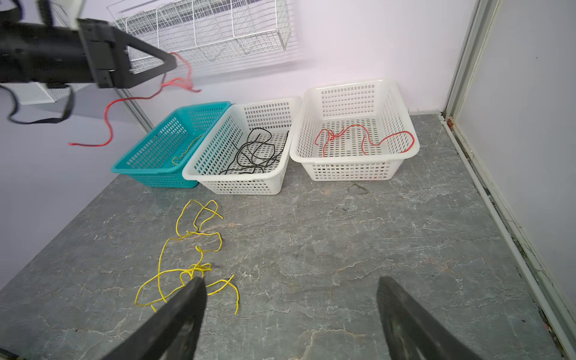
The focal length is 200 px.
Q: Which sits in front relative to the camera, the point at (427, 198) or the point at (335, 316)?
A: The point at (335, 316) is closest.
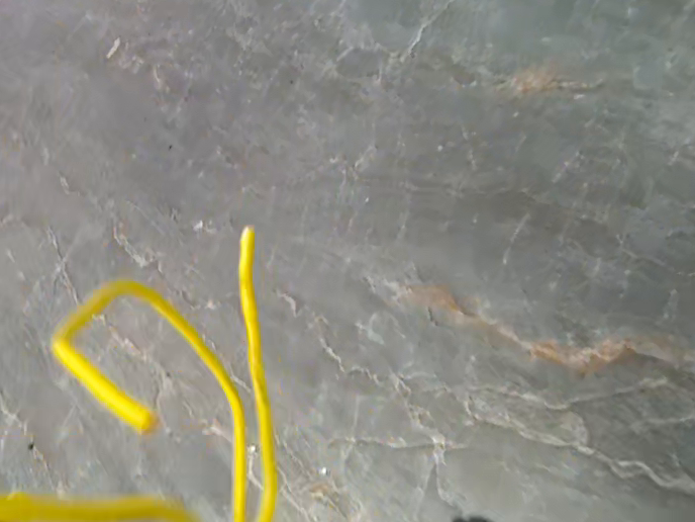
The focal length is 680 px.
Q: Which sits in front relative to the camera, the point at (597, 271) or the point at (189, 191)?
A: The point at (597, 271) is closest.
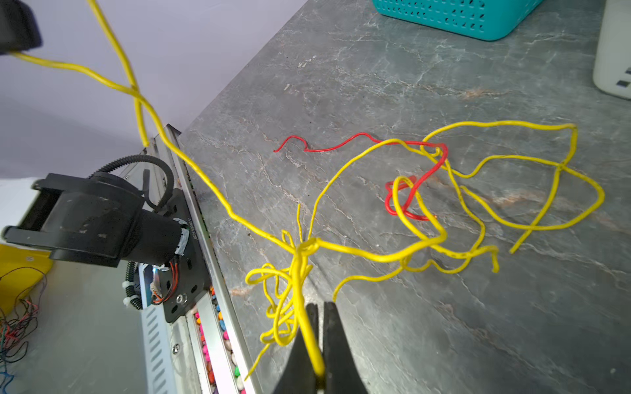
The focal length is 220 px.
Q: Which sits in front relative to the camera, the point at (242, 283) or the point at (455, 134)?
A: The point at (455, 134) is closest.
